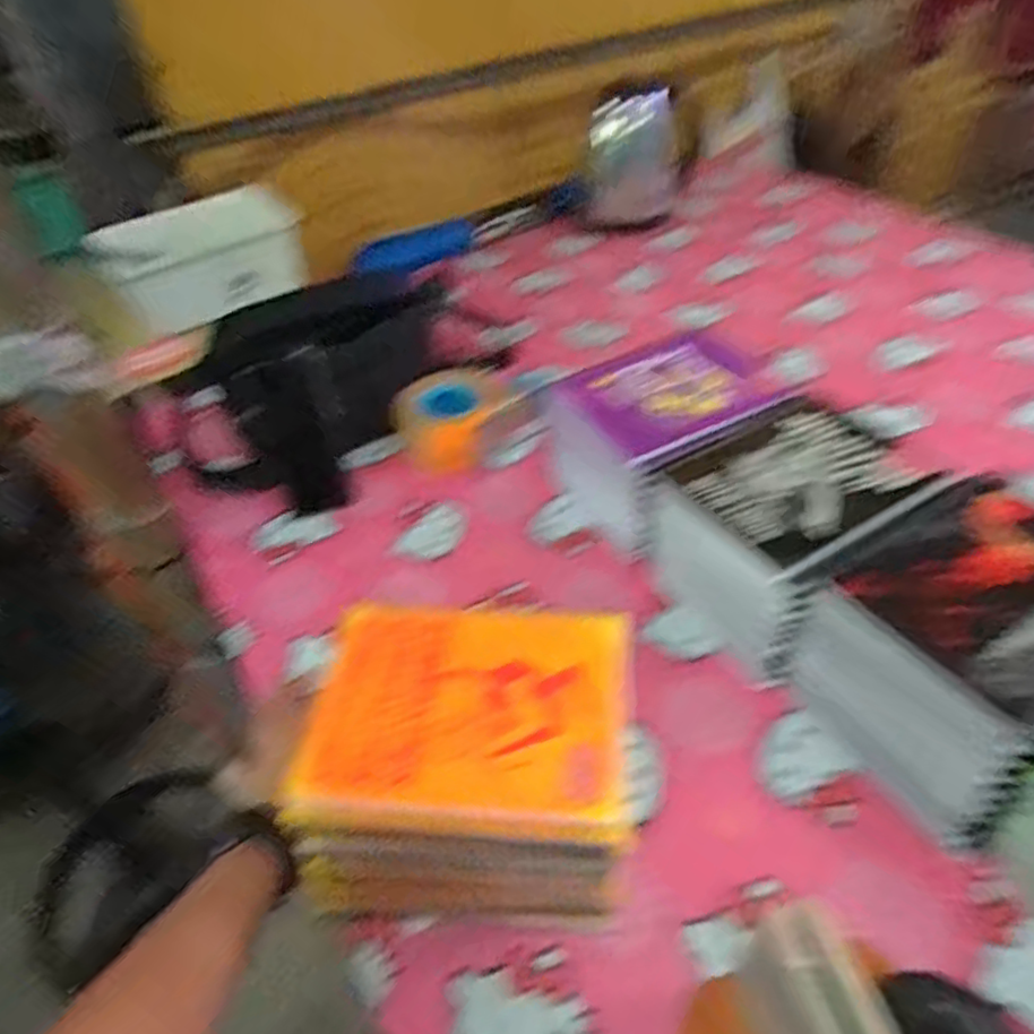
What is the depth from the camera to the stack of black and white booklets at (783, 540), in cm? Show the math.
Edges: (862, 425), (694, 616)
Real span across the line of sight: about 22.2 cm
Span in pixels = sqrt((862 - 694)^2 + (616 - 425)^2) = 254 px
Focal length: about 730 px
Depth = focal length * real span / span in pixels = 730 * 22.2 / 254 = 63.8 cm
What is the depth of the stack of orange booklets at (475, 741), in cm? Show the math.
Edges: (278, 792), (628, 790)
Real span across the line of sight: about 24.0 cm
Span in pixels = sqrt((628 - 278)^2 + (792 - 790)^2) = 350 px
Depth = focal length * real span / span in pixels = 730 * 24.0 / 350 = 50.1 cm
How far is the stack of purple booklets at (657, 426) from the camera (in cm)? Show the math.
Edges: (727, 348), (575, 507)
Real span across the line of sight: about 22.4 cm
Span in pixels = sqrt((727 - 575)^2 + (507 - 348)^2) = 220 px
Depth = focal length * real span / span in pixels = 730 * 22.4 / 220 = 74.3 cm
